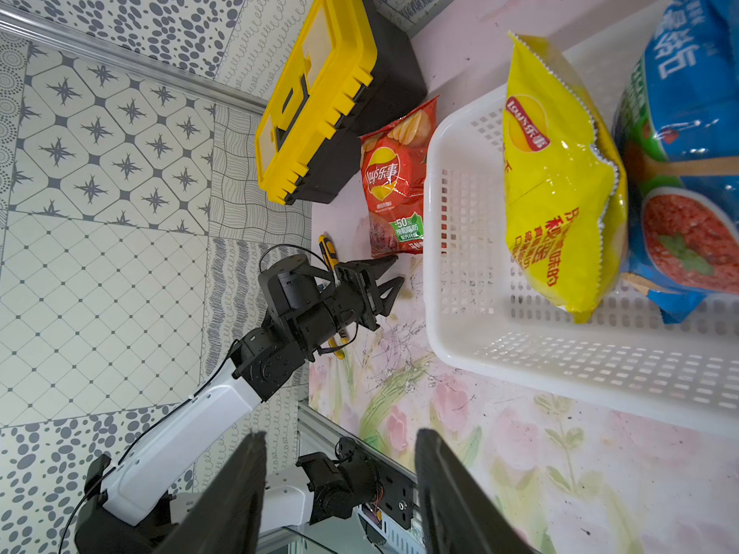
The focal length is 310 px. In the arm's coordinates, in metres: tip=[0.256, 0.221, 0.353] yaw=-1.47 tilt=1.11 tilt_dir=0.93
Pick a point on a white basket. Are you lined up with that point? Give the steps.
White basket: at (697, 374)
Going straight down, the gripper lands at: (617, 384)
Offset right in the picture ≈ 0.034 m
Offset up in the picture ≈ 0.007 m
Picture right, in the arm's axes = (cos(yaw), sin(yaw)) = (cos(-1.47), sin(-1.47)) = (0.101, -0.995)
Picture up, in the arm's axes = (-sin(yaw), cos(yaw)) = (0.995, 0.101)
Move = offset right × picture right + offset up × picture up = 0.034 × (0.101, -0.995) + 0.007 × (0.995, 0.101) = (0.010, -0.033) m
New position = tip + move = (0.256, 0.221) + (0.010, -0.033) = (0.266, 0.188) m
Distance to move = √(0.010² + (-0.033)²) = 0.034 m
Lined up (within 0.02 m)? 0.034 ≥ 0.02, so no
